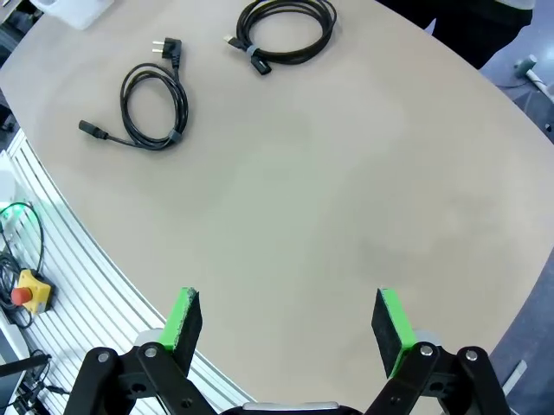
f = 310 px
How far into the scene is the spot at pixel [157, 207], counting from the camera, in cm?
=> Close to 42 centimeters.
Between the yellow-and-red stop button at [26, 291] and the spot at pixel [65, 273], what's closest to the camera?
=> The yellow-and-red stop button at [26, 291] is closer to the camera.
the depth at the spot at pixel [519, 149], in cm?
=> Depth: 37 centimeters.
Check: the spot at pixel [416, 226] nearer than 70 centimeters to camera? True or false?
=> True.
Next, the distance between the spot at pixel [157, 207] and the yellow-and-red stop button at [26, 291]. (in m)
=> The distance is about 0.42 meters.
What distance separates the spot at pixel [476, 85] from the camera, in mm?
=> Around 392 millimeters.
